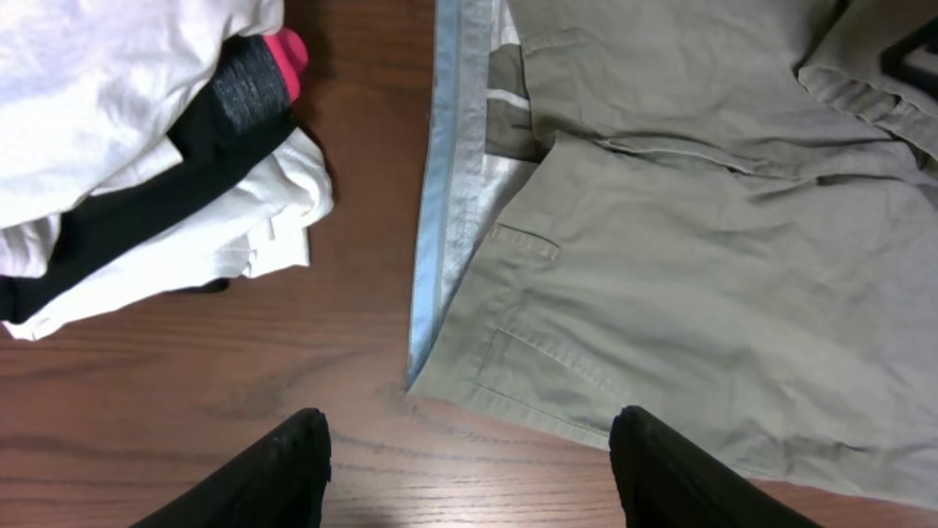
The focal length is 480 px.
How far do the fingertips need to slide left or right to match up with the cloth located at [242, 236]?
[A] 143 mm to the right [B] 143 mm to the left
B
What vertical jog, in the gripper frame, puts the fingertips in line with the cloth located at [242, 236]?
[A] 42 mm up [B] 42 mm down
B
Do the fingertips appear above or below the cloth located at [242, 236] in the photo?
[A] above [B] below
B
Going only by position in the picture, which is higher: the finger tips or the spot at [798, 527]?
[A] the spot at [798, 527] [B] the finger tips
B
